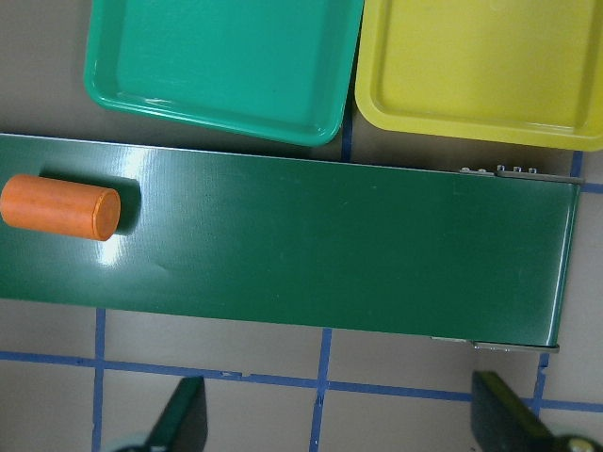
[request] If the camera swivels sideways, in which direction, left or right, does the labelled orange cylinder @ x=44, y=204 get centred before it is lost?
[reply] Left
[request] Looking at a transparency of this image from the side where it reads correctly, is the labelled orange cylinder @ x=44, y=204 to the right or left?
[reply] Left
